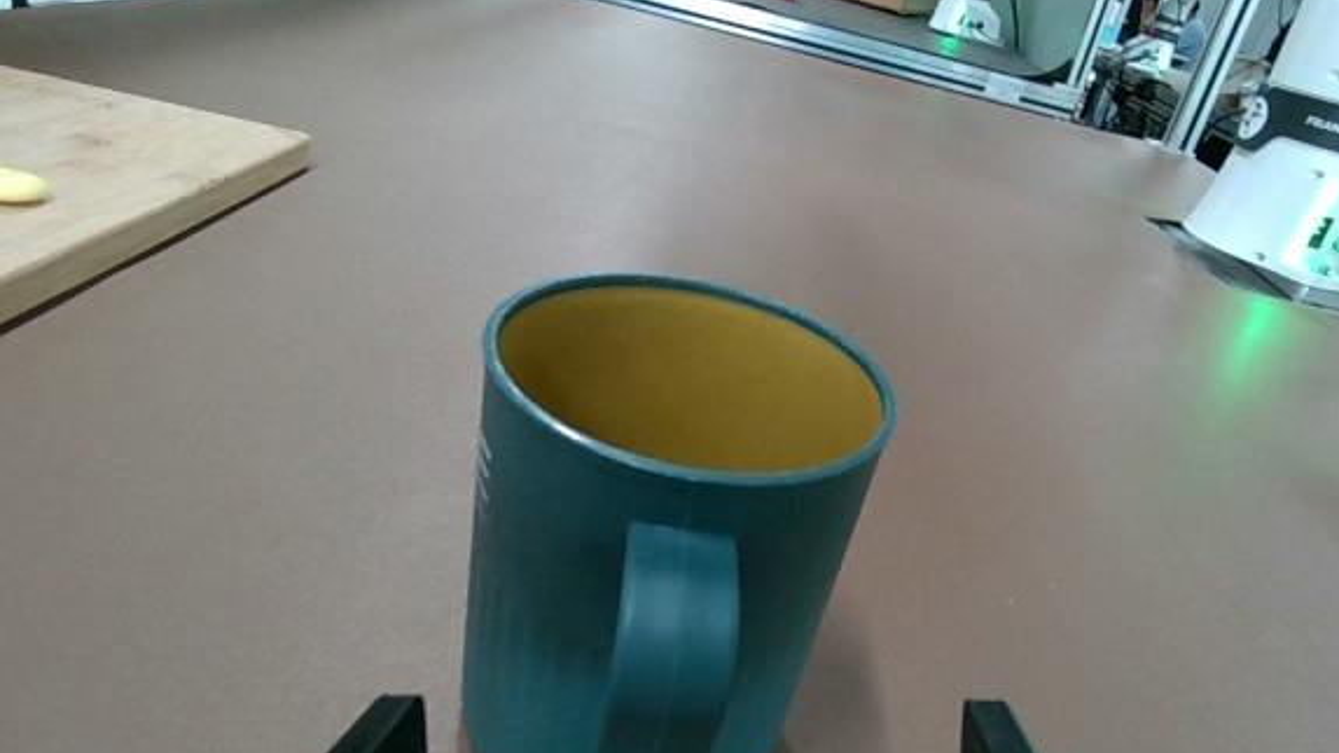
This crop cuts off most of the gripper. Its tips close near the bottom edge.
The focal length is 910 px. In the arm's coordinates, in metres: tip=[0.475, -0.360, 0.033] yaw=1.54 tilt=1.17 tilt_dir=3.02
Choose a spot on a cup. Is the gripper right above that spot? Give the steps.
Cup: at (667, 550)
Spot straight below the gripper: (698, 717)
Gap right in the image ≈ -0.013 m
Gap up in the image ≈ -0.006 m (measured in the arm's xy plane; from this camera angle, the point appears above the landing spot)
Image right, in the arm's axes = (cos(yaw), sin(yaw)) = (cos(1.54), sin(1.54)) = (0.031, 1.000)
Image up, in the arm's axes = (-sin(yaw), cos(yaw)) = (-1.000, 0.031)
Move = gap right × image right + gap up × image up = -0.013 × (0.031, 1.000) + (-0.006) × (-1.000, 0.031) = (0.006, -0.013) m
Goal = tip + move = (0.475, -0.360) + (0.006, -0.013) = (0.481, -0.373) m
Distance to move = √(0.006² + (-0.013)²) = 0.014 m
Lined up (within 0.02 m)? 0.014 < 0.02, so yes
